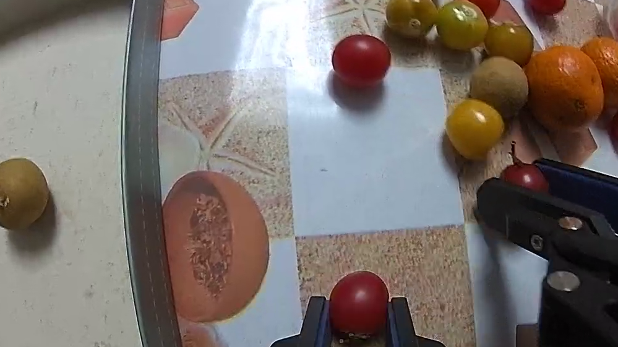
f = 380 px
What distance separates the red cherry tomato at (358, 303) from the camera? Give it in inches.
4.6 in
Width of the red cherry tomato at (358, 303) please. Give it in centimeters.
1.9 cm
